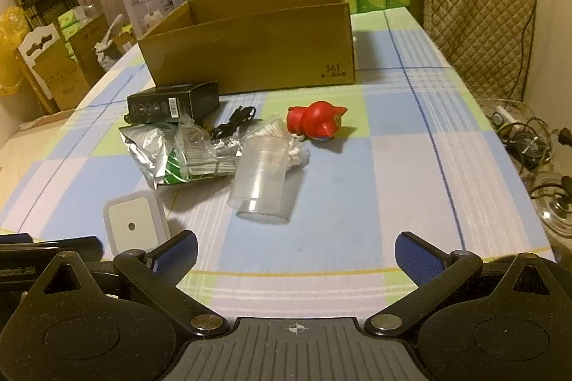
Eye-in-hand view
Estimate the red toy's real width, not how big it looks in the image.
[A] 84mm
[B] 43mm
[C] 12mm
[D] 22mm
B
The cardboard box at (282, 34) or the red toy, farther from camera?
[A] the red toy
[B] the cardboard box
B
